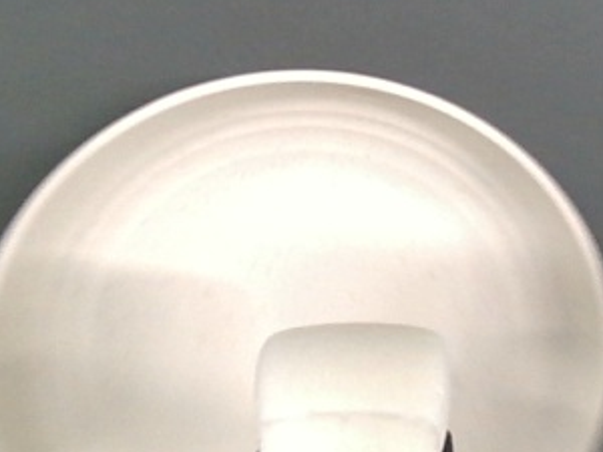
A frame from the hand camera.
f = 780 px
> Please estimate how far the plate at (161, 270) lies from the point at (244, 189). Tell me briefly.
About 0.038 m.
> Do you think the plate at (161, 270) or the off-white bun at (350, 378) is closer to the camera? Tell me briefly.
The closer one is the off-white bun.
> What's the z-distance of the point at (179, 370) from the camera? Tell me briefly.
Somewhere near 0.275 m.
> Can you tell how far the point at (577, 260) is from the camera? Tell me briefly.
About 0.241 m from the camera.
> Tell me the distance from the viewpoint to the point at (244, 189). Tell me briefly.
I'd say 0.260 m.
